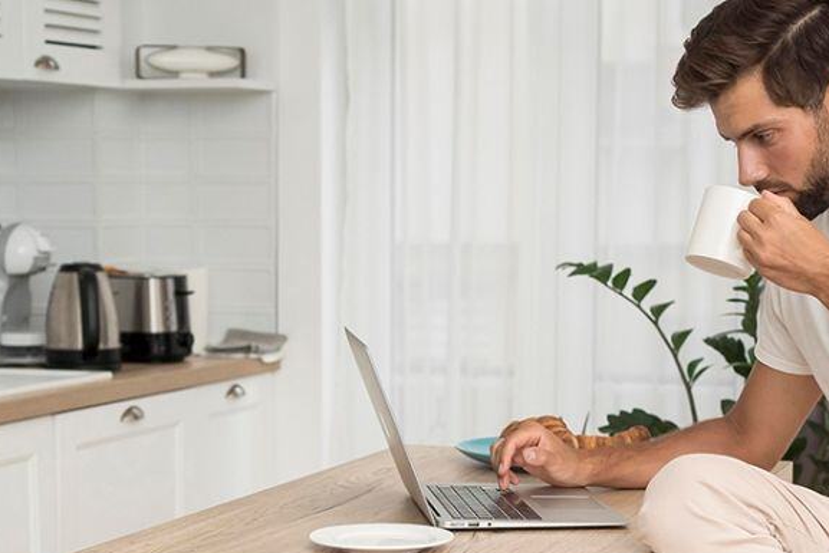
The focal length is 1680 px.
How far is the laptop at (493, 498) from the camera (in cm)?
211.3
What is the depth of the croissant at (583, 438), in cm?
239.3
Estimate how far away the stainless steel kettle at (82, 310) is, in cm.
397.5
